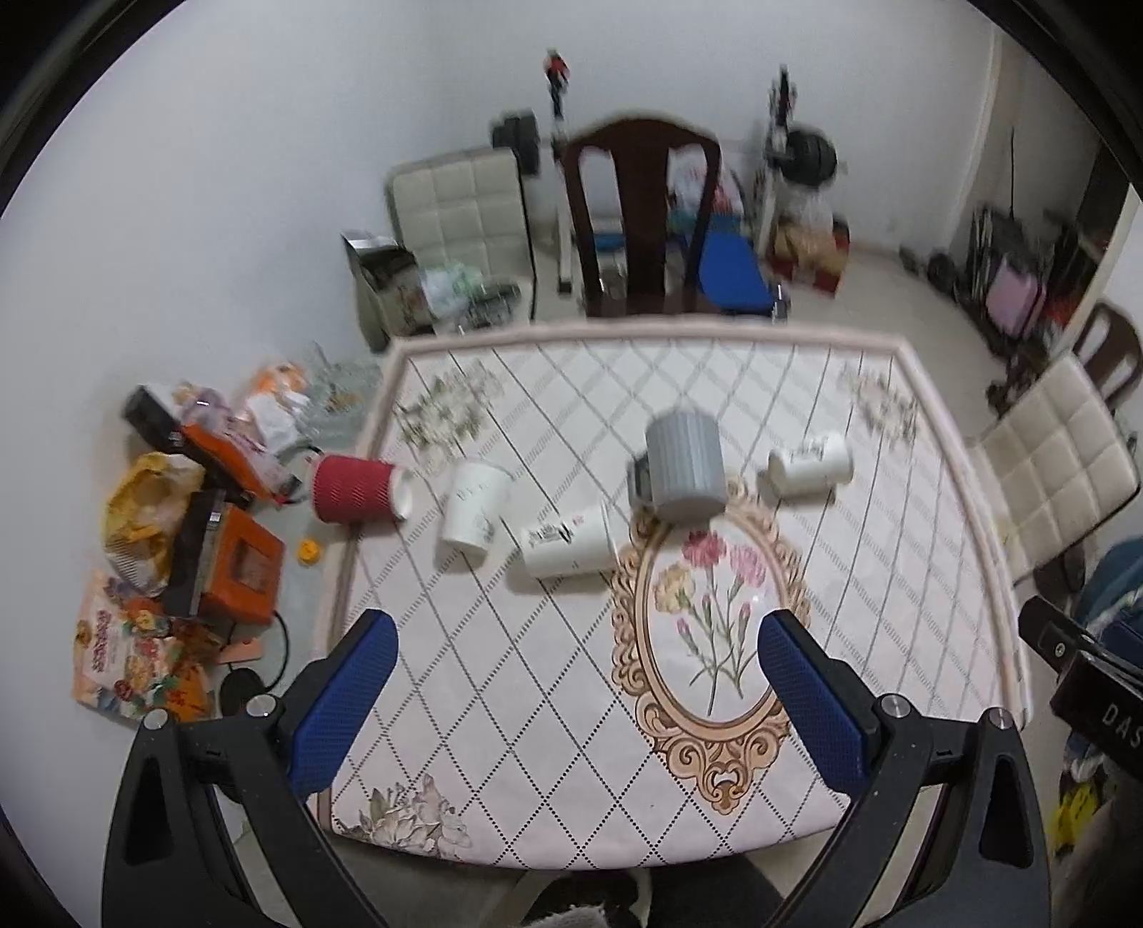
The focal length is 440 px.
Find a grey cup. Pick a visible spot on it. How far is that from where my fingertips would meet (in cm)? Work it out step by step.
Where the fingertips would meet: at (574, 598), depth ≈ 13.1 cm
Grey cup: at (676, 481), depth ≈ 42.6 cm
Forward = object depth - fingertip depth = 42.6 - 13.1 = 29.5 cm
Right of the fingertips ≈ 10.1 cm
Down from the fingertips ≈ -3.7 cm
Total distance = √(forward² + right² + down²) = √(29.5² + 10.1² + (-3.7)²) = 31.4 cm
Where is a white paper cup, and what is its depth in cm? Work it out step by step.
Pixel: (577, 542)
Opposite edges: (523, 557), (611, 534)
Size in pixels = √((611 - 523)² + (557 - 534)²) = 91 px
True size ≈ 8.9 cm
Depth = focal length · true size / size in pixels = 440 · 8.9 / 91 = 43.0 cm
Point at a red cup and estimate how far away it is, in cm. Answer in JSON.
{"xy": [351, 487], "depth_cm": 45.2}
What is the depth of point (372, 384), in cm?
62.0
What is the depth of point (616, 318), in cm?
119.8
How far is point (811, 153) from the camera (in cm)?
129.1
